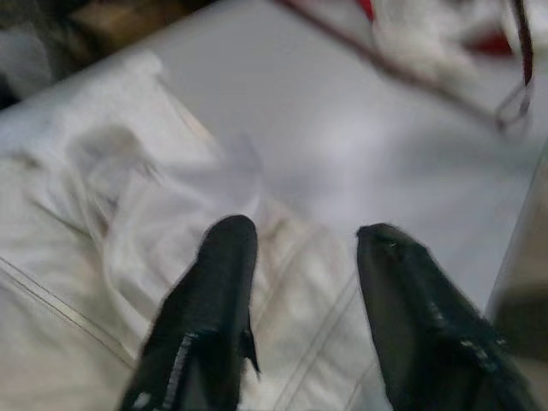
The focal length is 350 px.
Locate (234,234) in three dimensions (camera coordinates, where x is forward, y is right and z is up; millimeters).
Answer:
(86, -10, -7)

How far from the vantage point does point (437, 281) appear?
0.07 metres

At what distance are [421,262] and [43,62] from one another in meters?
1.27

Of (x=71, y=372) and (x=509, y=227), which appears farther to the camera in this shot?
(x=509, y=227)

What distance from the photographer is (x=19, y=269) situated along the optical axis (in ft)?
0.91

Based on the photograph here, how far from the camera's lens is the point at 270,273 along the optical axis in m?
0.24

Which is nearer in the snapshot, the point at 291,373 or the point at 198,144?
the point at 291,373

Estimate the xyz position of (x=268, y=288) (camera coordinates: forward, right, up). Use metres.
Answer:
(0.233, -0.005, -0.055)

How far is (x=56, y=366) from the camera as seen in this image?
22.0 centimetres

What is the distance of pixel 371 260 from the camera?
9.0cm

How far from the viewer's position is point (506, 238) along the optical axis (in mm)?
293

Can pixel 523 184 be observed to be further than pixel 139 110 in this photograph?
No

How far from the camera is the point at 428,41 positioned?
47.3 centimetres

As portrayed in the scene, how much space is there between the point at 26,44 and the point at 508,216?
127.0 centimetres

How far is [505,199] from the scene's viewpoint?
12.54 inches

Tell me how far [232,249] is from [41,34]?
1.29 metres

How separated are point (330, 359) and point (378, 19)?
500 millimetres
